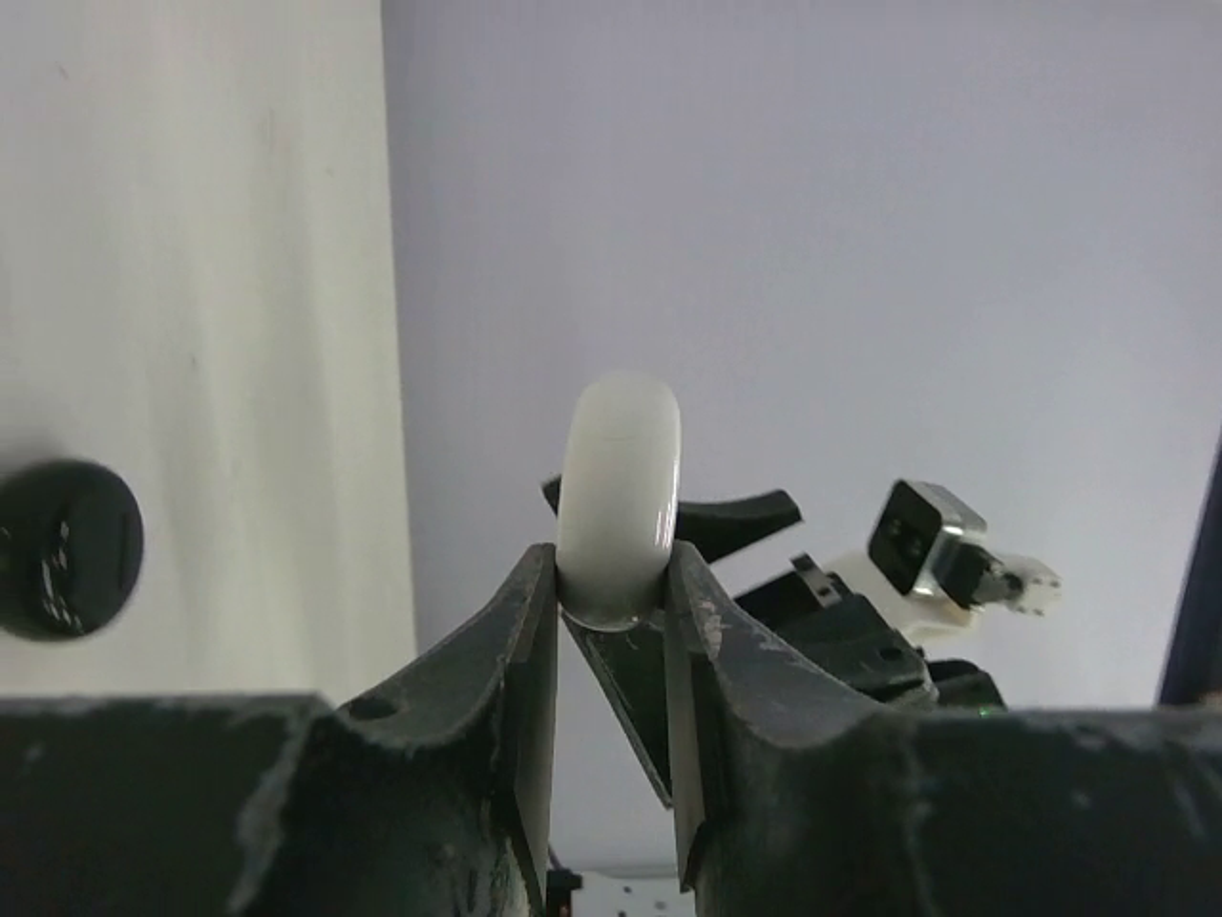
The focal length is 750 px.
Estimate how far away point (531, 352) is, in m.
0.749
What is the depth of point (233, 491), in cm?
32.5
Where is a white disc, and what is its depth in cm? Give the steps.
Pixel: (621, 457)
Edges: (603, 630), (632, 373)
Span in pixels = √((632 − 603)² + (630 − 373)²) = 259 px
Real span ≈ 4.6 cm
Distance from the camera = focal length × real span / span in pixels = 750 × 4.6 / 259 = 13.3 cm
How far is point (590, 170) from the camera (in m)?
0.707
